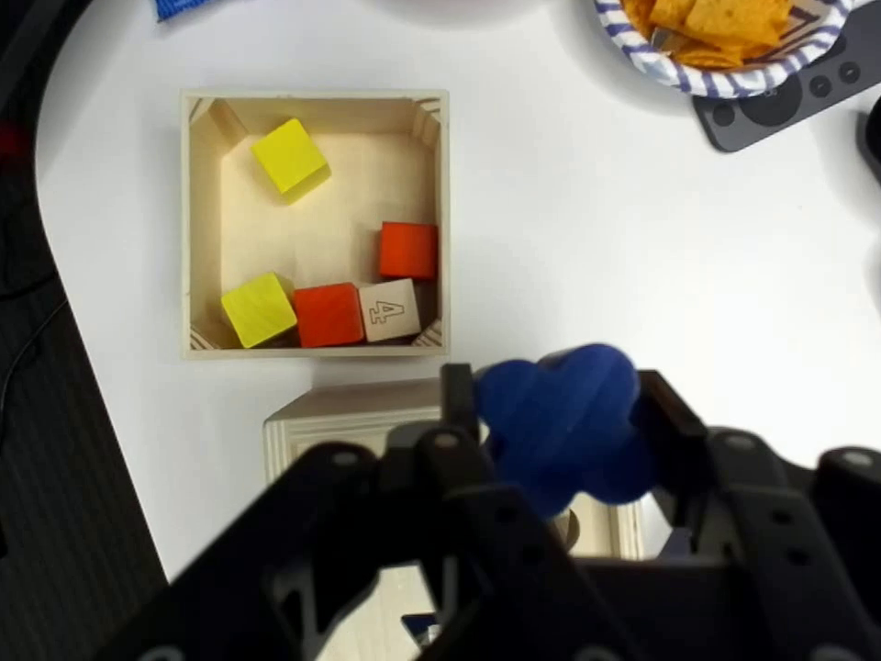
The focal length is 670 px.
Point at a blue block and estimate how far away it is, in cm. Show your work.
Location: (567, 421)
Edges: (550, 357), (577, 493)
Span in the image = √((577 - 550)² + (493 - 357)²) = 139 px
Actual span ≈ 3.0 cm
Depth = focal length · actual span / span in the image = 670 · 3.0 / 139 = 14.5 cm
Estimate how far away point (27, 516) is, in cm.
113.8
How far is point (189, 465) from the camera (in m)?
0.385
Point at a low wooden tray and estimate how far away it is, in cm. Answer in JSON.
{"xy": [187, 220], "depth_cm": 32.6}
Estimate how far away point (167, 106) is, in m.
0.386
